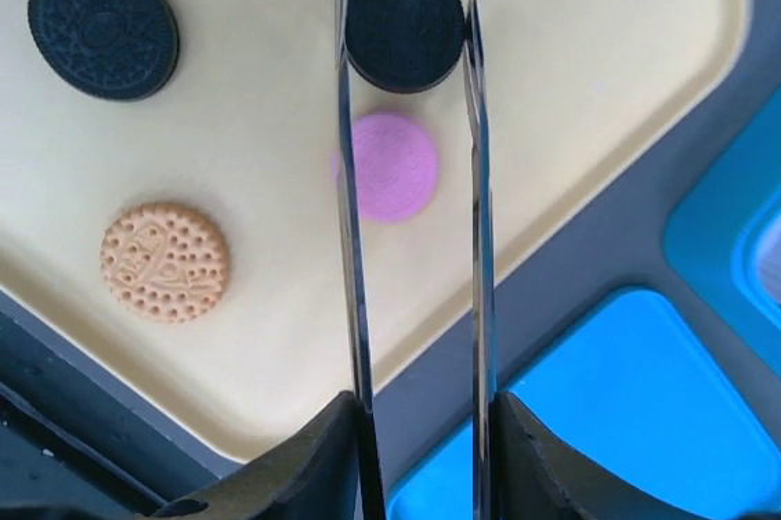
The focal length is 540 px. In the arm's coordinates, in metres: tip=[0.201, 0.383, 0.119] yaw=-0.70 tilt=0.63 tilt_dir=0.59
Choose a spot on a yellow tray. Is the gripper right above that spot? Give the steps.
Yellow tray: at (581, 104)
Spot straight below the gripper: (386, 311)
Gap right in the picture ~ 0.087 m
Gap up in the picture ~ 0.092 m
Picture right, in the arm's axes = (cos(yaw), sin(yaw)) = (cos(-0.70), sin(-0.70)) = (0.765, -0.644)
Picture up, in the arm's axes = (-sin(yaw), cos(yaw)) = (0.644, 0.765)
Move = gap right * picture right + gap up * picture up = 0.087 * (0.765, -0.644) + 0.092 * (0.644, 0.765) = (0.126, 0.014) m
New position = tip + move = (0.201, 0.383) + (0.126, 0.014) = (0.327, 0.397) m
Length of the move = sqrt(0.126**2 + 0.014**2) = 0.127 m
Lined up (within 0.02 m)? 0.127 >= 0.02, so no
